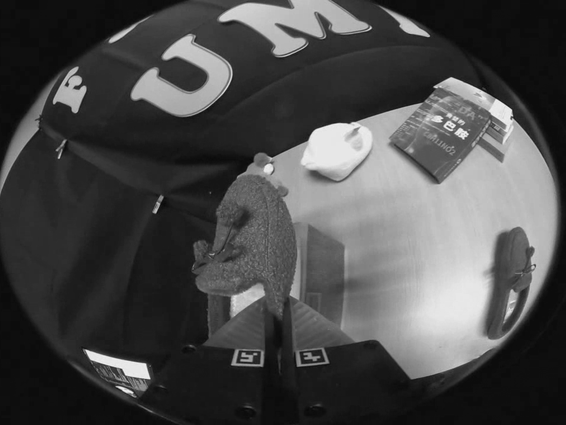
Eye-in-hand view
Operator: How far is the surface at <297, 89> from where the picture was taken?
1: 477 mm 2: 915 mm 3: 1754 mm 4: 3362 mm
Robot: 1
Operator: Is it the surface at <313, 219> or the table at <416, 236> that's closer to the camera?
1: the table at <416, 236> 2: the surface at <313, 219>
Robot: 1
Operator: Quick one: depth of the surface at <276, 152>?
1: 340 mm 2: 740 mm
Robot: 2
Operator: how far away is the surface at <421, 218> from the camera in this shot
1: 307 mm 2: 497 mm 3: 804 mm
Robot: 1
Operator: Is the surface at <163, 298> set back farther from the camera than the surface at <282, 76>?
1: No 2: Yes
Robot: 2
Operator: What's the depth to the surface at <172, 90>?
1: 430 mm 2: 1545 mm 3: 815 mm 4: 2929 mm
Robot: 1
